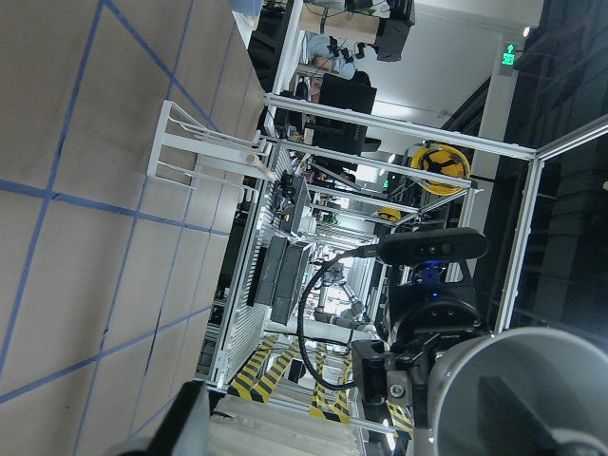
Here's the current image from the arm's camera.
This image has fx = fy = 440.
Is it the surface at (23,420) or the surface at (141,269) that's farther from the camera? the surface at (141,269)
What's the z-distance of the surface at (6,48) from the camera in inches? 15.6 inches
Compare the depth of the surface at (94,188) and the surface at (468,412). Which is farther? the surface at (94,188)
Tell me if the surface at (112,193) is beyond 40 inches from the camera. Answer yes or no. no
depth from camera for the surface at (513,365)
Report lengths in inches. 9.0 inches
